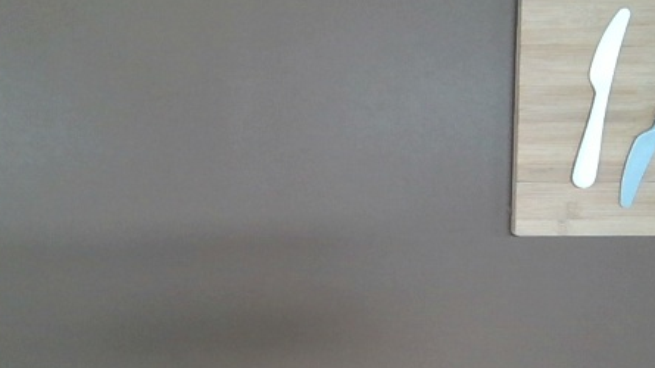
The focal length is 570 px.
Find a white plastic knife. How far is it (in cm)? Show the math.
Pixel: (608, 49)
Edge pixels: (579, 186), (615, 14)
Size in pixels = √((615 − 579)² + (186 − 14)²) = 176 px
Actual size ≈ 16.6 cm
Distance from the camera = focal length × actual size ÷ size in pixels = 570 × 16.6 ÷ 176 = 53.8 cm
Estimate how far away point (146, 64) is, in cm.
57.0
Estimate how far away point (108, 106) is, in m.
0.576
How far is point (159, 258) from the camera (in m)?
0.598
